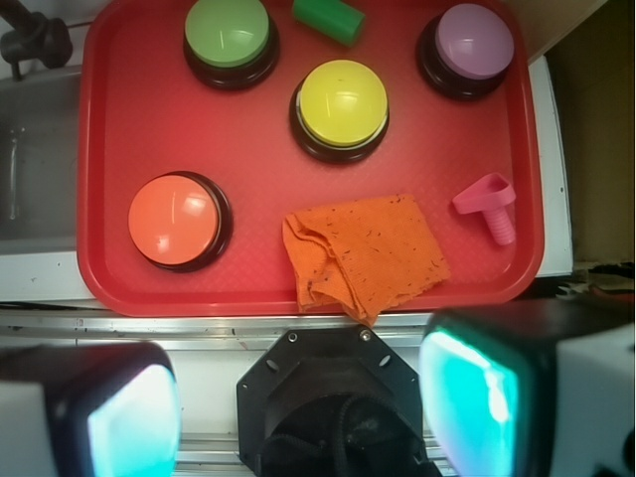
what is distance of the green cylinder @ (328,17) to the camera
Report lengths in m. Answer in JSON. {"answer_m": 0.276}
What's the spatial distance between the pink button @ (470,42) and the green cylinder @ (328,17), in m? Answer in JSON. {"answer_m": 0.125}
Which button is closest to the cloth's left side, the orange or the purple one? The orange one
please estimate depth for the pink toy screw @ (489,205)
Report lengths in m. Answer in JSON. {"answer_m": 0.268}
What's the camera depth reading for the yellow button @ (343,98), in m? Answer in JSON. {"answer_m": 0.257}
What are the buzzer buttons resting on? They are resting on a red plastic tray.
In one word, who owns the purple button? Can't tell
